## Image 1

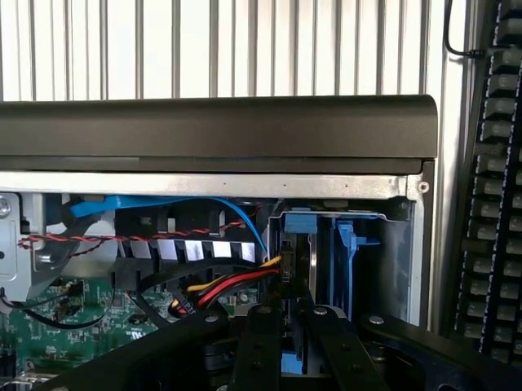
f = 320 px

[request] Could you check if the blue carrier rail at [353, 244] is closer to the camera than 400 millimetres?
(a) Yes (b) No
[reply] a
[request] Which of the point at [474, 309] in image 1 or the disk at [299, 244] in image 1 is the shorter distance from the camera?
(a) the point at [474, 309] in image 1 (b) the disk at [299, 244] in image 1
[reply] b
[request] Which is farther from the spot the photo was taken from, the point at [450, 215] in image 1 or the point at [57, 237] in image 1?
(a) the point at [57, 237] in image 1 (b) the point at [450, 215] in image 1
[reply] b
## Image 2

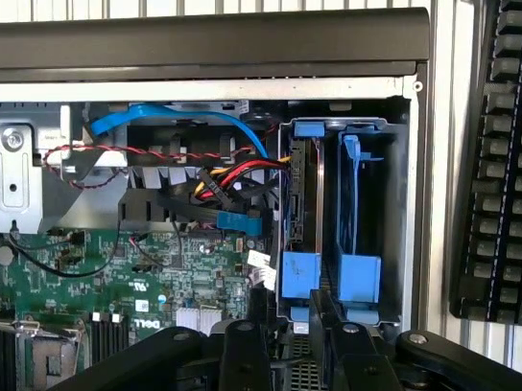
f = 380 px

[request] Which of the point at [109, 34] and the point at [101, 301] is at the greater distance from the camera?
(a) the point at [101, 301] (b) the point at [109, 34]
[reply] a
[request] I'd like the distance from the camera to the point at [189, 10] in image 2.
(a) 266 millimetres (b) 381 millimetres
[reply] b
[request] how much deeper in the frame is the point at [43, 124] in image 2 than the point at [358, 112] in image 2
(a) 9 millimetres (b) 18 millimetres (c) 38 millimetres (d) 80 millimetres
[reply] d
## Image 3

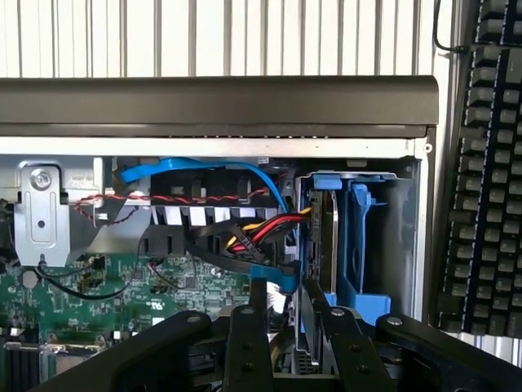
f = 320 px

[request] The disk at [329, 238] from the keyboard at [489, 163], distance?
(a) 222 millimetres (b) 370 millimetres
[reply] a
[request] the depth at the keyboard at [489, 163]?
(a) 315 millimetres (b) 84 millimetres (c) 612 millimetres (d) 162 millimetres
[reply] a
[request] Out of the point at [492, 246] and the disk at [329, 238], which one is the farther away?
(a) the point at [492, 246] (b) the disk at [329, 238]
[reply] a
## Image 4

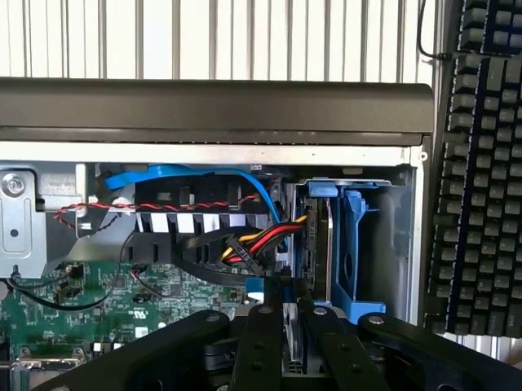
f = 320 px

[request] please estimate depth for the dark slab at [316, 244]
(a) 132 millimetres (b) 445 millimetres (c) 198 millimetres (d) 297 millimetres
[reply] c
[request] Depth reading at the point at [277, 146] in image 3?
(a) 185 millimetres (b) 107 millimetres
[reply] a
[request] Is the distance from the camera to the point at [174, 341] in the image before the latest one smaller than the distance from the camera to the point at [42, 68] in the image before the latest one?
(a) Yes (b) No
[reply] a
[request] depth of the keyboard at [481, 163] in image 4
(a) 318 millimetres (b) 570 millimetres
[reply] a
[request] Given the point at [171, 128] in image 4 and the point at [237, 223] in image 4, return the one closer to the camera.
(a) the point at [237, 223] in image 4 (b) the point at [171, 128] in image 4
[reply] b
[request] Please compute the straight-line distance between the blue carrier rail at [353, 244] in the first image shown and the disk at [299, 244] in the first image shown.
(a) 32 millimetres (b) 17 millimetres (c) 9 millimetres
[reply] a
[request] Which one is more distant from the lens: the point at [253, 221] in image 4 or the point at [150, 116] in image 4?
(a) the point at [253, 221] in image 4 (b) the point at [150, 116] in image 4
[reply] a
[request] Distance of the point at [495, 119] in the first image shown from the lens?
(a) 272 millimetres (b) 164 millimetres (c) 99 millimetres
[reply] a
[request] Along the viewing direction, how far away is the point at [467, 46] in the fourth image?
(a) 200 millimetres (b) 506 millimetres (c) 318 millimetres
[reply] c
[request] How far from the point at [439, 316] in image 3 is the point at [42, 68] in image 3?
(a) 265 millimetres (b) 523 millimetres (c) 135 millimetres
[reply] b
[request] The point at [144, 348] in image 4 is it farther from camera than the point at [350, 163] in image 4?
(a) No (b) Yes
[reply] a
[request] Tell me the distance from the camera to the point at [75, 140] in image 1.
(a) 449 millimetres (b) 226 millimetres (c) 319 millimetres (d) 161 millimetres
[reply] d
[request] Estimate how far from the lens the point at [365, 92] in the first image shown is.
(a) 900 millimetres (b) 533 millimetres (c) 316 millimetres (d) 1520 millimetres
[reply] c
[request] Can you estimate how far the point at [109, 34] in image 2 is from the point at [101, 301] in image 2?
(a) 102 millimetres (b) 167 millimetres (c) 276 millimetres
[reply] c
